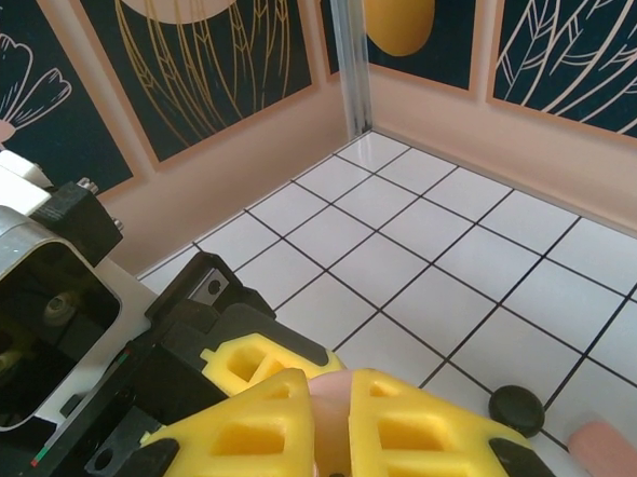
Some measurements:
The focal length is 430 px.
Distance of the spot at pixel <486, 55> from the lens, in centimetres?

Approximately 60.0 centimetres.

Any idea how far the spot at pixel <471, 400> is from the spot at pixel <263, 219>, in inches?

Roughly 16.0 inches in a straight line.

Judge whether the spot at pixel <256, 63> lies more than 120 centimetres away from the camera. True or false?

false

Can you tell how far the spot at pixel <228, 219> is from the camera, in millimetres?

704 millimetres or so.

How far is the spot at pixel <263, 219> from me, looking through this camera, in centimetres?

68.8 centimetres, roughly.

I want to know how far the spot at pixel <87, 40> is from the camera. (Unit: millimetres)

About 522 millimetres.

